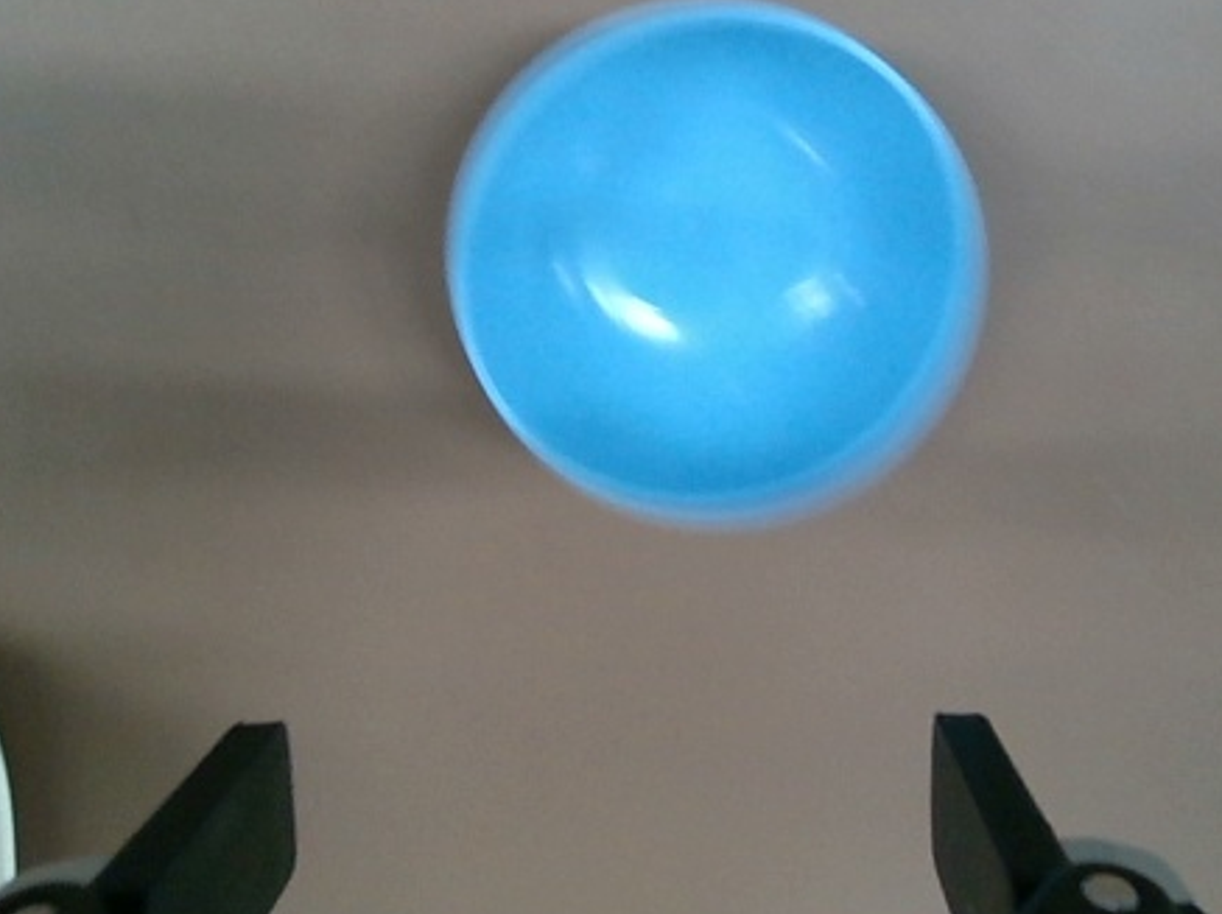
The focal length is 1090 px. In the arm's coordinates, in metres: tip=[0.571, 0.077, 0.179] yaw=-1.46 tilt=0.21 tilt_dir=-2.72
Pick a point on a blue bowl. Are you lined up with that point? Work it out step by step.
Blue bowl: pixel (717, 247)
Spot straight below the gripper: (613, 397)
Error right in the picture: about 0.031 m
Error up in the picture: about 0.039 m
Picture right, in the arm's axes = (cos(yaw), sin(yaw)) = (cos(-1.46), sin(-1.46)) = (0.111, -0.994)
Picture up, in the arm's axes = (-sin(yaw), cos(yaw)) = (0.994, 0.111)
Move = error right * picture right + error up * picture up = 0.031 * (0.111, -0.994) + 0.039 * (0.994, 0.111) = (0.042, -0.026) m
Goal = tip + move = (0.571, 0.077) + (0.042, -0.026) = (0.613, 0.051) m
Distance to move = sqrt(0.042^2 + (-0.026)^2) = 0.049 m
Lined up (within 0.02 m)? 0.049 >= 0.02, so no
